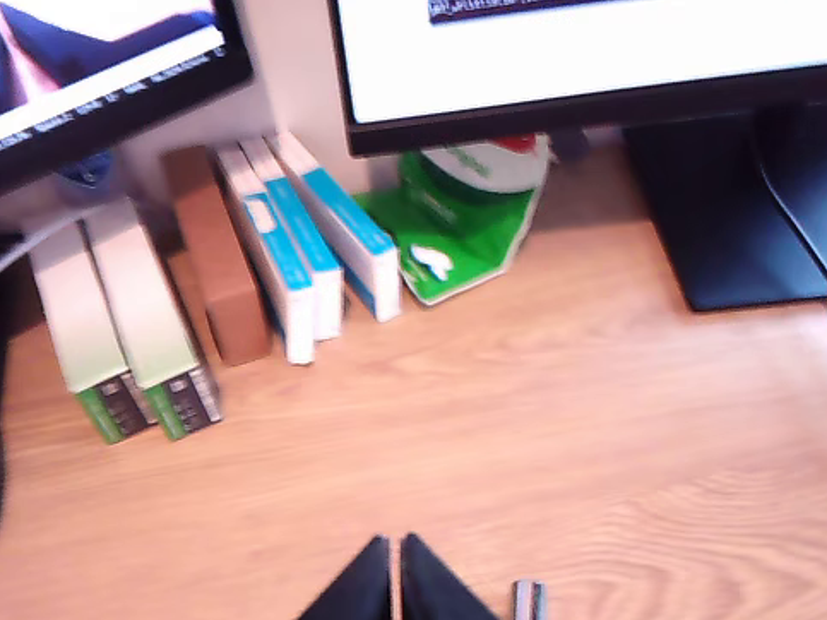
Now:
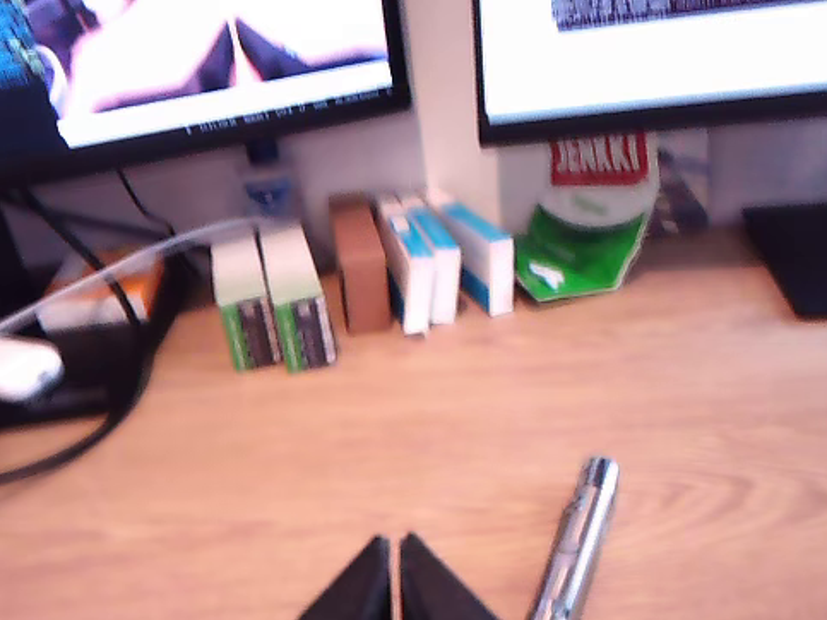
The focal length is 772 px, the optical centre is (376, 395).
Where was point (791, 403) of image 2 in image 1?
[695, 448]
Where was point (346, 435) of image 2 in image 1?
[255, 538]
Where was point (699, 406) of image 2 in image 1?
[608, 460]
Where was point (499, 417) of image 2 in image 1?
[412, 493]
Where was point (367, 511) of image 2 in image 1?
out of view
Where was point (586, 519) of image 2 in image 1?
out of view
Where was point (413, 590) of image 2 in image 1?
on the gripper
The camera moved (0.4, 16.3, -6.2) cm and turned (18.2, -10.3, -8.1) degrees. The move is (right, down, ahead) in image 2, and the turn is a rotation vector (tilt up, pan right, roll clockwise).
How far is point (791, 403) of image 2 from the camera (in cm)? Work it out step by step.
Same point in image 1: (695, 448)
Lens distortion: small
Without the rotation = (695, 448) rotated by (-18.2, 10.3, 8.1) degrees = (881, 796)
Shift in y = 796 − 403 = 393 px
Pixels from centre = 796 − 395 = 401 px
Depth = (focal length × move down − pixels from centre × move ahead) / shift = (772 × 16.3 − 401 × (-6.2)) / 393 = (12583.6 − (-2486.2)) / 393 = 15069.8 / 393 = 38.3 cm
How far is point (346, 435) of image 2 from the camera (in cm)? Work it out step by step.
Same point in image 1: (255, 538)
Lens distortion: small
Without the rotation = (255, 538) rotated by (-18.2, 10.3, 8.1) degrees = (350, 801)
Shift in y = 801 − 435 = 366 px
Pixels from centre = 801 − 395 = 406 px
Depth = (focal length × move down − pixels from centre × move ahead) / shift = (772 × 16.3 − 406 × (-6.2)) / 366 = (12583.6 − (-2517.2)) / 366 = 15100.8 / 366 = 41.3 cm
